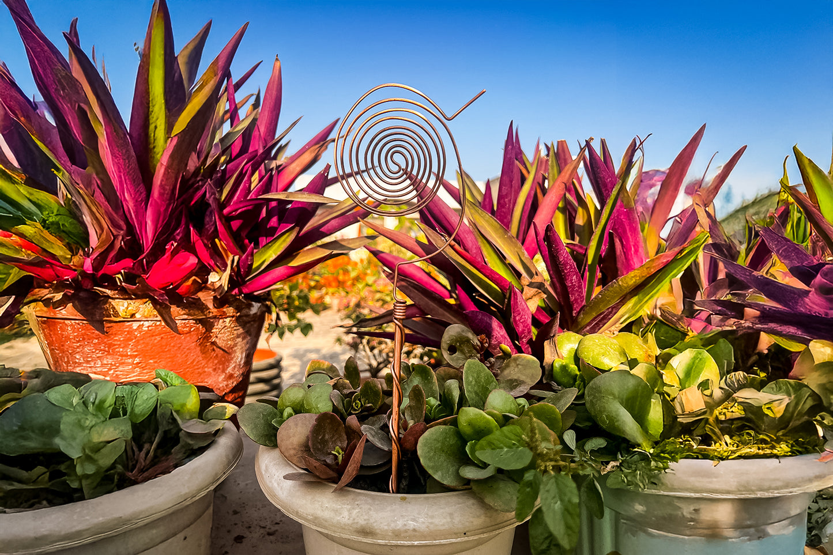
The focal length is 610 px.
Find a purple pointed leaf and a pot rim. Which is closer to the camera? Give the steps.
Purple pointed leaf: at (113, 144), depth ≈ 64.9 cm
Pot rim: at (367, 501), depth ≈ 45.1 cm
Depths: 45.1 < 64.9
Closer to the camera: pot rim
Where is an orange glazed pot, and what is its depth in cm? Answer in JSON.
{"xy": [153, 340], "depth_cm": 67.7}
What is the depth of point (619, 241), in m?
0.683
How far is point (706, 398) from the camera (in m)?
0.500
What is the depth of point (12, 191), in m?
0.669
